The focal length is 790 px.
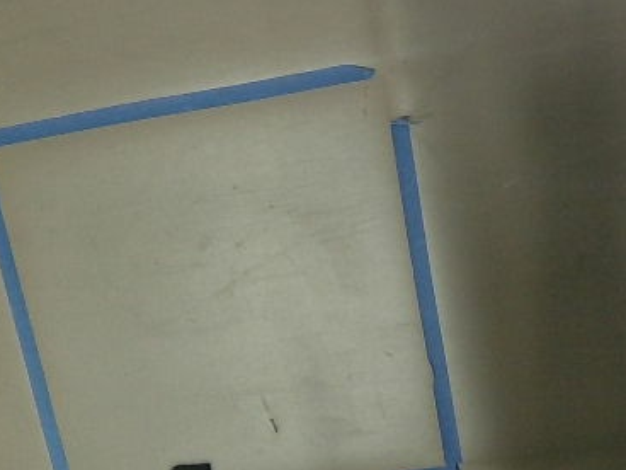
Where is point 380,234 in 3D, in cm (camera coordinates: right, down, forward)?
(3.8, 0.0, 44.1)

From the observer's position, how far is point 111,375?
48.7 cm

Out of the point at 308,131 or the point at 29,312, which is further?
the point at 29,312

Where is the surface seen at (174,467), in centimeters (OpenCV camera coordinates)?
(-8.5, 14.3, 49.3)

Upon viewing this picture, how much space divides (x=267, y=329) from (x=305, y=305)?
0.089 feet

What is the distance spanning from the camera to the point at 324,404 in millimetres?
467

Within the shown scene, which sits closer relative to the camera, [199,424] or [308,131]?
[308,131]

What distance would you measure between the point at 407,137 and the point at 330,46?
6.4 cm

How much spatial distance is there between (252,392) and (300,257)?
0.088 m

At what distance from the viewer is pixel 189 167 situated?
0.452 m

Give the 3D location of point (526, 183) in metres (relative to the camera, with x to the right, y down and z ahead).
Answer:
(0.116, -0.028, 0.420)

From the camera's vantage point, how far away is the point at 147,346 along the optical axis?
18.88 inches

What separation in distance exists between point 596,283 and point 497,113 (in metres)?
0.109

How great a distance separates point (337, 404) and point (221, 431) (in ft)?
0.242

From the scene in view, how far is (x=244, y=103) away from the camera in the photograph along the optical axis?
43.9 centimetres

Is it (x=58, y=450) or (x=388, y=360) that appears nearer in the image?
(x=388, y=360)

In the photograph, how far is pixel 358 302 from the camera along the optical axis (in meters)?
0.451

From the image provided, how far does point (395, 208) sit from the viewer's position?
436 mm

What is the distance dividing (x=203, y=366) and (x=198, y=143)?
13.3 centimetres

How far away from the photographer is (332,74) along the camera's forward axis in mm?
427

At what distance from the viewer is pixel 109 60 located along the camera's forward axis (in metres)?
0.447
